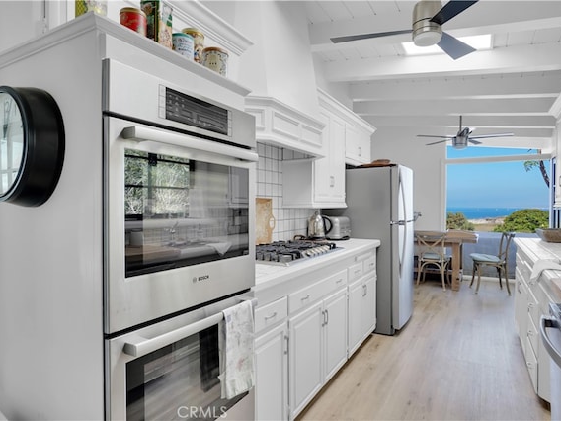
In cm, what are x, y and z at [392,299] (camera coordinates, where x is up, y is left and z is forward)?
(-91, -114, 387)

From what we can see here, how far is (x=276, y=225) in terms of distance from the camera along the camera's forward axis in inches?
127

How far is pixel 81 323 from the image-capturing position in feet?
3.44

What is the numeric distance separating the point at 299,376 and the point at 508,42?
11.4 feet

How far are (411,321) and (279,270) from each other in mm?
2790

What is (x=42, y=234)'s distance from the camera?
1141mm

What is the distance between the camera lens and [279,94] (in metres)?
2.55

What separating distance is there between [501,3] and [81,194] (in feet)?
10.3

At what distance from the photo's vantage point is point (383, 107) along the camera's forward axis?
541 cm

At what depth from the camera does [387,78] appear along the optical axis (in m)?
4.13

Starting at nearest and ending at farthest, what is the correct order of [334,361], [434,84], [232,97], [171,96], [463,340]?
[171,96]
[232,97]
[334,361]
[463,340]
[434,84]

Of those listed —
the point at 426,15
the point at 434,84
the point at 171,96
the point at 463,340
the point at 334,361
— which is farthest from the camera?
the point at 434,84

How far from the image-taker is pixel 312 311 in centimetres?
237

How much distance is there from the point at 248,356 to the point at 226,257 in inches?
16.5

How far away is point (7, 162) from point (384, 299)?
3513 millimetres

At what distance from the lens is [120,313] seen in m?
1.03

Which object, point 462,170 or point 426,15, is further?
point 462,170

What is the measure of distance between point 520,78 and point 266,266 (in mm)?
3937

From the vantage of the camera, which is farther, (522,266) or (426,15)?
(522,266)

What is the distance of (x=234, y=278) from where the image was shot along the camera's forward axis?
1.50 meters

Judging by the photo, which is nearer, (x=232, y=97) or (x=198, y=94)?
(x=198, y=94)

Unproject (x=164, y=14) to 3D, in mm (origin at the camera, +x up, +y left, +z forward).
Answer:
(672, 398, 1309)

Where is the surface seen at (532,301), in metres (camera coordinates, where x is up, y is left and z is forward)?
(-0.63, -1.73, 2.60)
